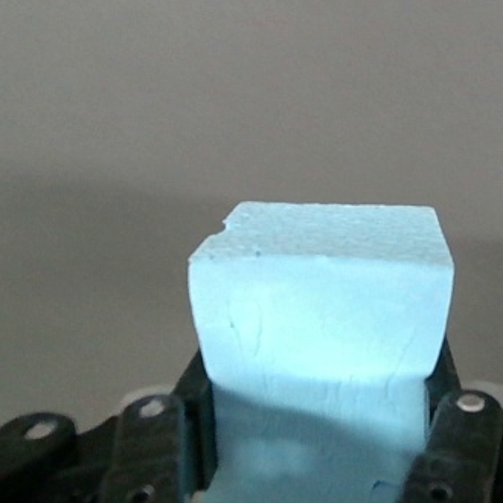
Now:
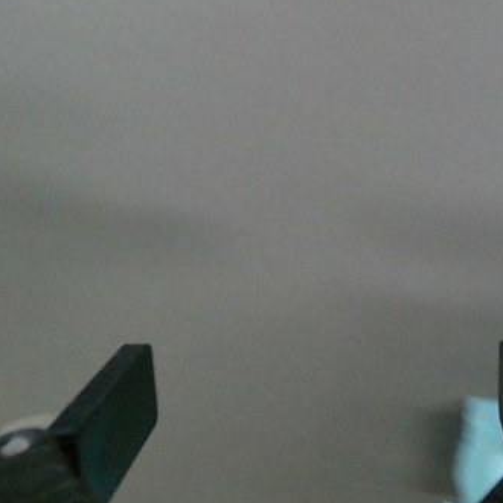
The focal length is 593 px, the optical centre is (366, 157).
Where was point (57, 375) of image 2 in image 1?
[50, 241]
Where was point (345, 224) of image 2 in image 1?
[305, 66]
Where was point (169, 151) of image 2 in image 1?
[133, 8]
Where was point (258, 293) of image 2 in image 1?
[228, 144]
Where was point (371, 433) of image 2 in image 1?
hidden
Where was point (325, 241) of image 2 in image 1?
[288, 85]
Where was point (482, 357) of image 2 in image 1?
[459, 197]
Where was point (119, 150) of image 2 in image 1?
[87, 11]
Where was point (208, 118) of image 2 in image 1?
out of view
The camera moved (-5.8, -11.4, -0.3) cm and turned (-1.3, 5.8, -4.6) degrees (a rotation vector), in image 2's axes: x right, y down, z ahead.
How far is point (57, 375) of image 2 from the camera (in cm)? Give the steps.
In image 1: (50, 241)
Lens distortion: small
Corrected for the turn = (50, 241) rotated by (1.3, -5.8, 4.6) degrees = (-36, 203)
Shift in y = 203 − 375 = -172 px
Pixels from centre = 203 − 157 = 46 px
Depth = (focal length × move down − pixels from centre × move ahead) / shift = (593 × (-11.4) − 46 × (-0.3)) / (-172) = (-6760.2 − (-13.8)) / (-172) = -6746.4 / (-172) = 39.2 cm
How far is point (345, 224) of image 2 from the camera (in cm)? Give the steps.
In image 1: (305, 66)
Lens distortion: small
Corrected for the turn = (305, 66) rotated by (1.3, -5.8, 4.6) degrees = (251, 44)
Shift in y = 44 − 224 = -180 px
Pixels from centre = 44 − 157 = -113 px
Depth = (focal length × move down − pixels from centre × move ahead) / shift = (593 × (-11.4) − (-113) × (-0.3)) / (-180) = (-6760.2 − 33.9) / (-180) = -6794.1 / (-180) = 37.7 cm
